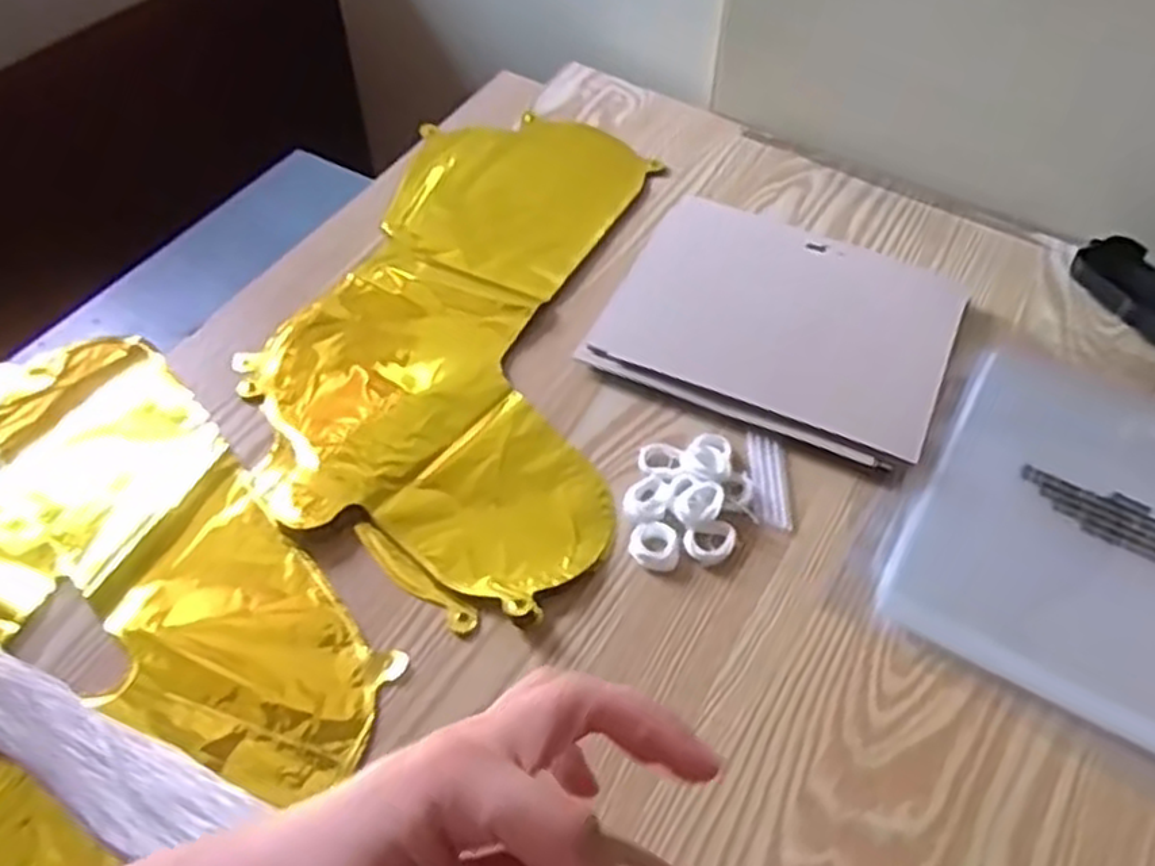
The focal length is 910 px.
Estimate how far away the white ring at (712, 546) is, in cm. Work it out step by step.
Edges: (682, 542), (736, 542)
Real size ≈ 2.9 cm
Size in pixels = 736 - 682 = 54 px
Depth = focal length · real size / size in pixels = 910 · 2.9 / 54 = 48.9 cm
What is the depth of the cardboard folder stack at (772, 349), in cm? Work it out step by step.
Edges: (622, 279), (940, 390)
Real size ≈ 21.6 cm
Size in pixels = √((940 - 622)² + (390 - 279)²) = 337 px
Depth = focal length · real size / size in pixels = 910 · 21.6 / 337 = 58.3 cm
